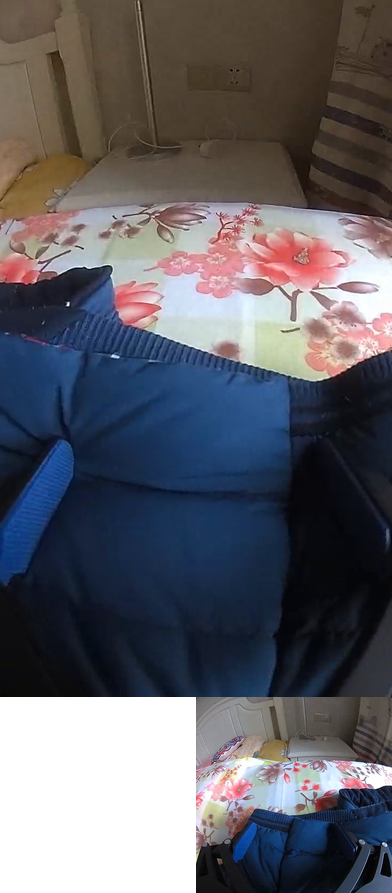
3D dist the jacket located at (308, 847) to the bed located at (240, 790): 0.203 metres
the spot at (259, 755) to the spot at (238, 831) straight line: 0.642 metres
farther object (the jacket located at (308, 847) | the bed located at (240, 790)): the bed
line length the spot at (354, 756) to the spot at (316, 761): 0.515 metres
